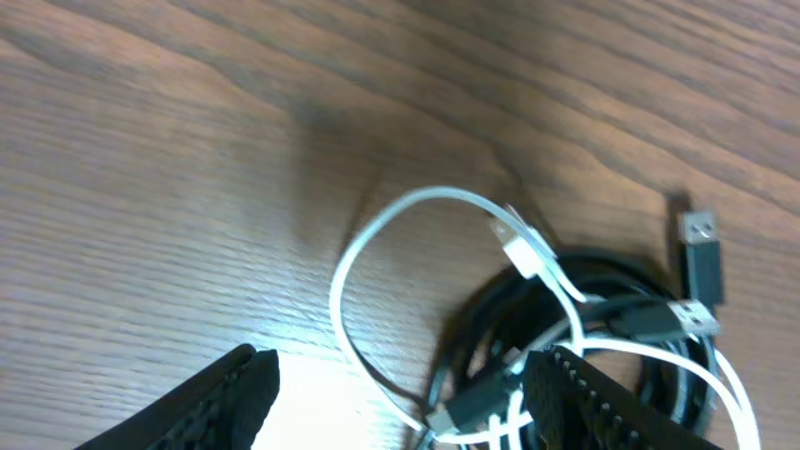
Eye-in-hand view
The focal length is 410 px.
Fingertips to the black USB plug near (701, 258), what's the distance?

Around 0.142 m, I'd say.

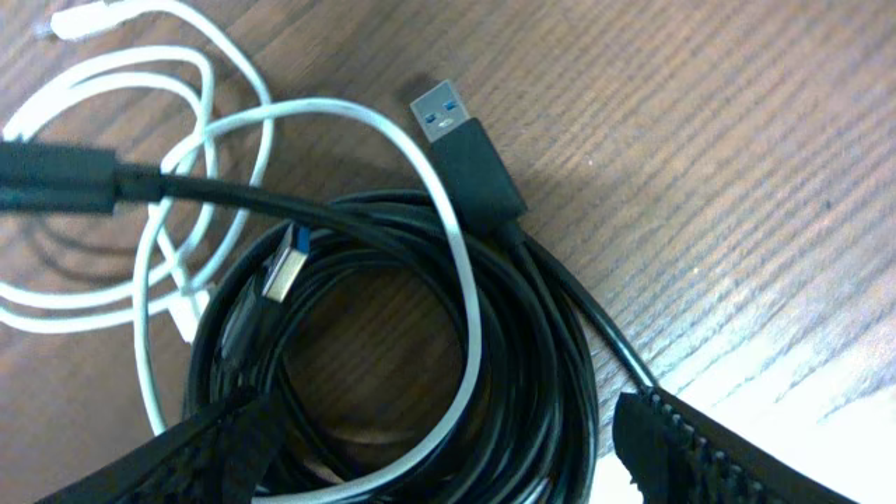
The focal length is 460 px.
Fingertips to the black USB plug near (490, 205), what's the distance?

Around 0.050 m, I'd say.

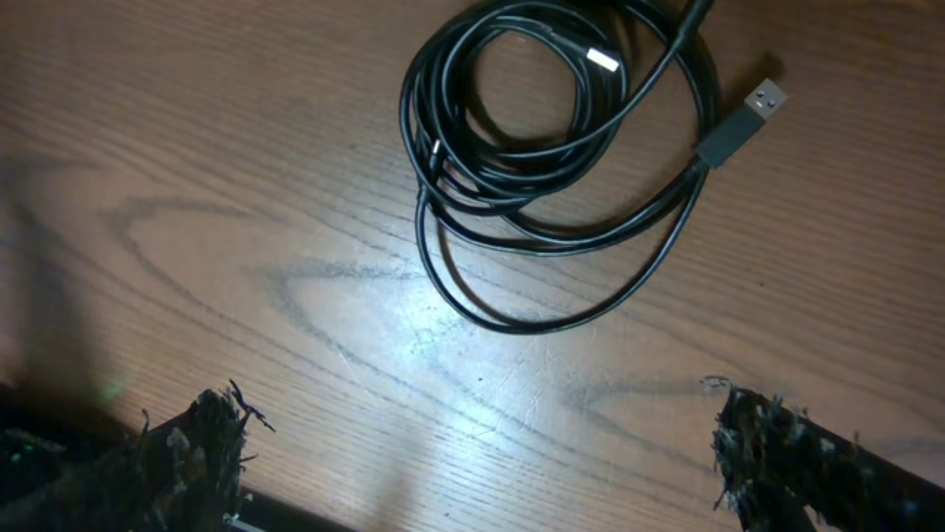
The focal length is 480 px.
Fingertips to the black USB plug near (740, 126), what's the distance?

Around 0.184 m, I'd say.

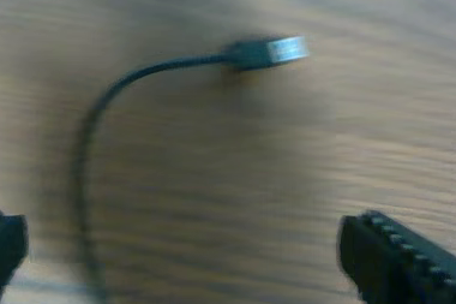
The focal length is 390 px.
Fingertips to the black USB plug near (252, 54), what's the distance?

Around 0.133 m, I'd say.

